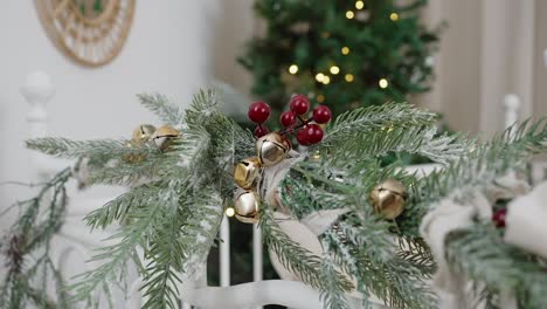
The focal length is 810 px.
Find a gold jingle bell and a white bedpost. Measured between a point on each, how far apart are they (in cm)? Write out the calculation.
Gold jingle bell: at (388, 198), depth ~ 56.7 cm
White bedpost: at (39, 114), depth ~ 113.5 cm
Difference in the image plane ~ 41.8 cm
Depth difference = 113.5 - 56.7 = 56.8 cm
Total distance = sqrt(difference in the image plane**2 + depth difference**2) = sqrt(41.8**2 + 56.8**2) = 70.5 cm
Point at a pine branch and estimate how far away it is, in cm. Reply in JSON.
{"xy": [403, 144], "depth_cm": 68.2}
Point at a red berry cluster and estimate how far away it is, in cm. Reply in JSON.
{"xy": [292, 119], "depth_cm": 73.5}
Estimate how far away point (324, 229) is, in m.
0.606
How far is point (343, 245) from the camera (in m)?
0.606
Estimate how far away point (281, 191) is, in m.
0.651
